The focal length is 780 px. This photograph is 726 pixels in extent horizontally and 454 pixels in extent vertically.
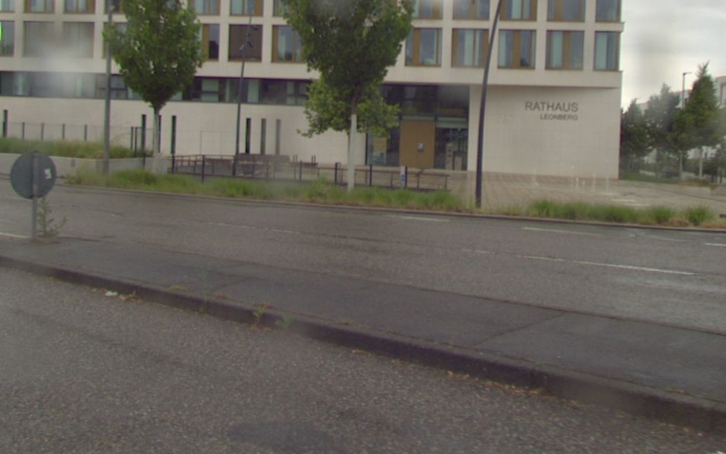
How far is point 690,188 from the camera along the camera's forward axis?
49521 millimetres

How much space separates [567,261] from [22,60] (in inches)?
2281

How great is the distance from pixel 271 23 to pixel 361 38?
127 ft

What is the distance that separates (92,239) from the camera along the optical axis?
11710 millimetres

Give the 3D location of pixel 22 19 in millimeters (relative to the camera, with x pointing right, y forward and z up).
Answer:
(-25880, 58059, 15248)

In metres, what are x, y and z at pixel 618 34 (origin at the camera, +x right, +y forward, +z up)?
(17.66, 52.93, 12.81)

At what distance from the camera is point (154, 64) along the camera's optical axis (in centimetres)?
2197

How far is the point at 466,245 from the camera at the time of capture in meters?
11.4

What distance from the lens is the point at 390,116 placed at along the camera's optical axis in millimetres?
33599

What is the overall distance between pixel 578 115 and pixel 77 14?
37.6 metres

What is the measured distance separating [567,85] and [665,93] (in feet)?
39.6

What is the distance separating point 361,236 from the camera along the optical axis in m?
12.4

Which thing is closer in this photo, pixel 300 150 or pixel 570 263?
pixel 570 263

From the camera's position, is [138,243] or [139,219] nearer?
[138,243]

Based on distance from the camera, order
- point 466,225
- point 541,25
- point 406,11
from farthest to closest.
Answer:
point 541,25 → point 406,11 → point 466,225

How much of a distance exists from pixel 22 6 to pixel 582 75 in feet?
137

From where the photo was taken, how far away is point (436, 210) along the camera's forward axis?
662 inches

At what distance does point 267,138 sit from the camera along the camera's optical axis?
189 feet

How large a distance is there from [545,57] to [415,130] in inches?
431

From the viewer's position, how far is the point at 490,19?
175ft

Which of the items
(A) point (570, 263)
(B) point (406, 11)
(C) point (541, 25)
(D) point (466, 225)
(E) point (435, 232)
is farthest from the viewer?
(C) point (541, 25)

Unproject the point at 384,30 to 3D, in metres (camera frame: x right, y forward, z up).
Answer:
(0.53, 18.49, 4.59)

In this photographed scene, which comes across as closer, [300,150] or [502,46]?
[502,46]
